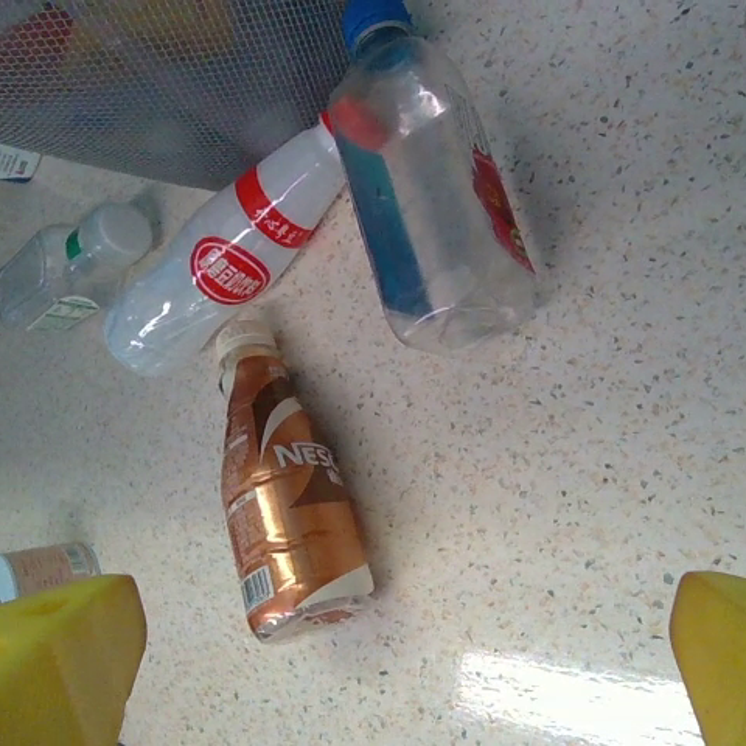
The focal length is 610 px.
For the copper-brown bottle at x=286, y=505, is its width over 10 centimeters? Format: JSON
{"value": false}
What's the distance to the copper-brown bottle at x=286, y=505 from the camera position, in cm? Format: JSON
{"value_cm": 26.9}
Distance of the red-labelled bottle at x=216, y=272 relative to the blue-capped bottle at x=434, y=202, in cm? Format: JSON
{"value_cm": 15.0}
